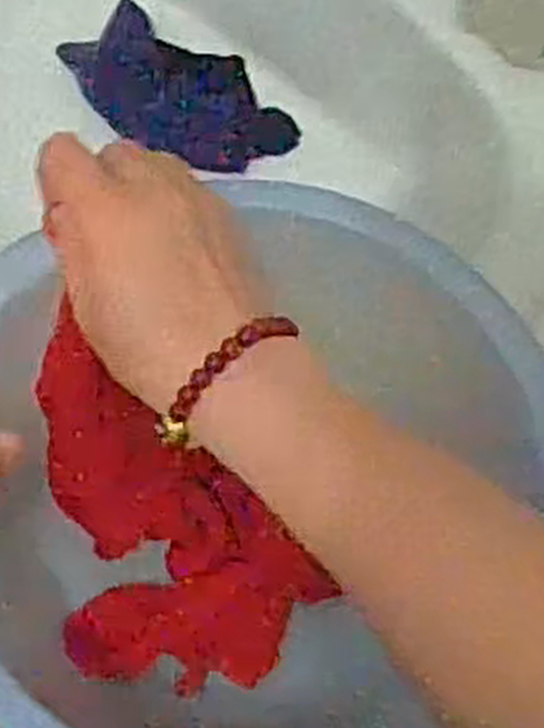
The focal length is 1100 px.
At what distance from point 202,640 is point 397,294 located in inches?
7.54

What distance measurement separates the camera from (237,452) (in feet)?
1.31

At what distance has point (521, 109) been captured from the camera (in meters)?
0.62

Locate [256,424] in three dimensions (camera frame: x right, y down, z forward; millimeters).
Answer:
(-6, 22, 396)

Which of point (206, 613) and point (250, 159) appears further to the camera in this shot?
point (250, 159)

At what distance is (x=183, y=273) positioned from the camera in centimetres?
42.0

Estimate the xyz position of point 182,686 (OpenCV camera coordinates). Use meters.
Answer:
(-0.044, 0.157, 0.527)

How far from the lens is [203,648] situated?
0.53 meters

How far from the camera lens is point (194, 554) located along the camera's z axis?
21.25 inches

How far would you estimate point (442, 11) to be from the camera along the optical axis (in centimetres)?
64.1

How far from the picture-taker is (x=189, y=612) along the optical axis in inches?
21.10

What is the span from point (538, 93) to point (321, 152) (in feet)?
0.56

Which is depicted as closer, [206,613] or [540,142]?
[206,613]

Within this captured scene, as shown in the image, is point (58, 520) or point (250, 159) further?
point (250, 159)

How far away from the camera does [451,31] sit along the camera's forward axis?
0.64 meters

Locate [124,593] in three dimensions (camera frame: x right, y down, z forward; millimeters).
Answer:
(-73, 114, 537)

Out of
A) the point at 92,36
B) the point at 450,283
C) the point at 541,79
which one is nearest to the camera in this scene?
the point at 450,283

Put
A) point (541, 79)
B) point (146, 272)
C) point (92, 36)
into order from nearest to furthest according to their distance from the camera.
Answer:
point (146, 272) < point (541, 79) < point (92, 36)

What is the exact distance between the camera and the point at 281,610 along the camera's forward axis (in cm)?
53.1

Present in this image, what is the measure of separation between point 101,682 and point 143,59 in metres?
0.43

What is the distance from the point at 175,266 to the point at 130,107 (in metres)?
0.39

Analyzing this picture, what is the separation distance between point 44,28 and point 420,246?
37.2cm

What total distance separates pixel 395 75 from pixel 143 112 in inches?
7.40
